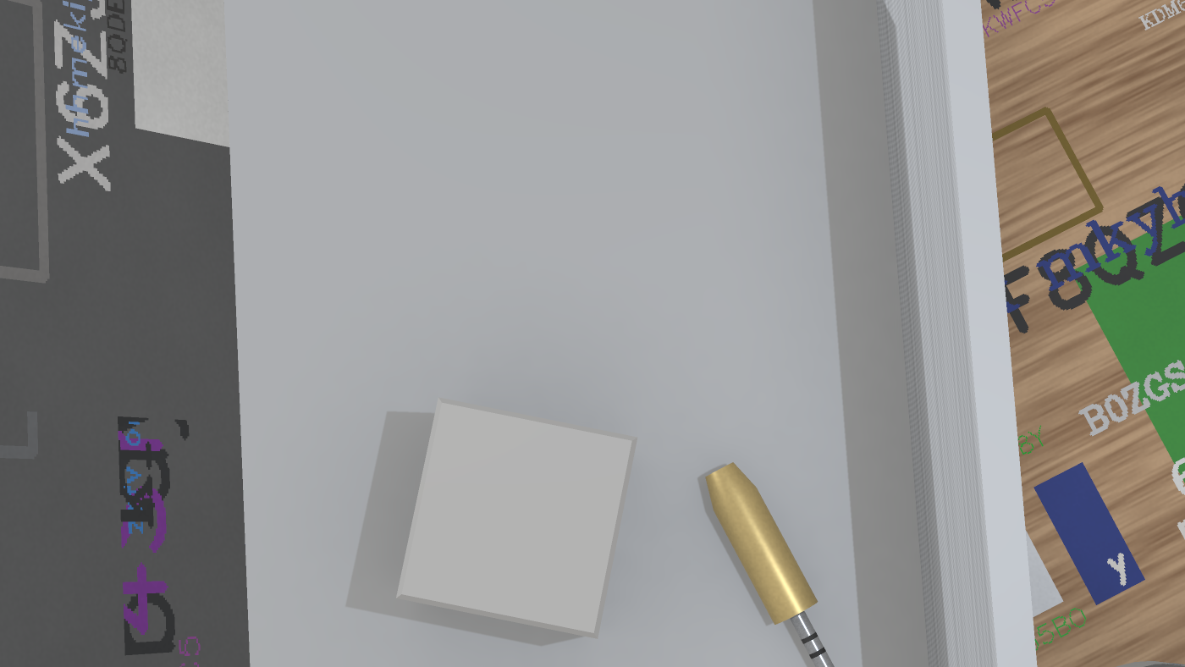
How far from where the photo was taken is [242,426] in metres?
0.439

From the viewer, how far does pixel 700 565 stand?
43.6cm

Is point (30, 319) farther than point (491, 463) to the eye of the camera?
No

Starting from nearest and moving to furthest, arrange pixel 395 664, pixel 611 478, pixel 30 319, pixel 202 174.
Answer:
pixel 30 319 < pixel 202 174 < pixel 611 478 < pixel 395 664

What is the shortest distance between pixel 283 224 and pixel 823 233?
4.60 inches

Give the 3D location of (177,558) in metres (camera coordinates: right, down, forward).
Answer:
(-0.063, 0.034, 0.311)

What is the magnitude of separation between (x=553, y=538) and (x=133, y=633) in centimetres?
11.2

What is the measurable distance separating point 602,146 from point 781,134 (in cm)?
3.9

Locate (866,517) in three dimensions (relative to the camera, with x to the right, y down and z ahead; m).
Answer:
(0.058, 0.039, 0.438)

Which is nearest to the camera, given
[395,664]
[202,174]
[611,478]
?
[202,174]

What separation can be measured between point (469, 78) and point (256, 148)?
1.91 inches

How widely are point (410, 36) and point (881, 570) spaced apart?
15.4cm

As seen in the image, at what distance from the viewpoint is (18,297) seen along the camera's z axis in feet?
0.961

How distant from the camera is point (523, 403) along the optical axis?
440 mm

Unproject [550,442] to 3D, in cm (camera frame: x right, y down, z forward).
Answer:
(-0.8, 2.1, 39.9)

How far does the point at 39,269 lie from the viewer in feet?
0.974

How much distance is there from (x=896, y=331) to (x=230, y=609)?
0.179 metres

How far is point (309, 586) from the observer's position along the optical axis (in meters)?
0.435

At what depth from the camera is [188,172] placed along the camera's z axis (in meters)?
0.324

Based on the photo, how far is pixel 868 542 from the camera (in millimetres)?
437

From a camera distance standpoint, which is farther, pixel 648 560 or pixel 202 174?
pixel 648 560

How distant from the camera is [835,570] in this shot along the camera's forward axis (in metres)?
0.436
